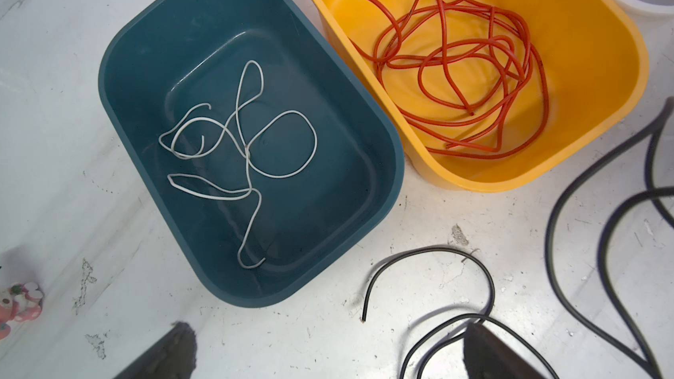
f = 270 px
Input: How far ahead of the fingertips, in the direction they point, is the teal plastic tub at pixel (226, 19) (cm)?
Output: 23.8 centimeters
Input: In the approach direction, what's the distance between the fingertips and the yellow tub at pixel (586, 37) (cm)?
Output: 16.0 centimeters
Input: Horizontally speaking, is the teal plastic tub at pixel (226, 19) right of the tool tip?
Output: no
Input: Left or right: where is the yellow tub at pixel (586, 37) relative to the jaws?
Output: right
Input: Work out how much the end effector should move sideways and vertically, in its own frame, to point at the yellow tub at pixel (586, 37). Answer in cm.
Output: right by 19.2 centimeters, up by 9.1 centimeters
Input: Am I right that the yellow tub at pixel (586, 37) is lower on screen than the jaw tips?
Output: no
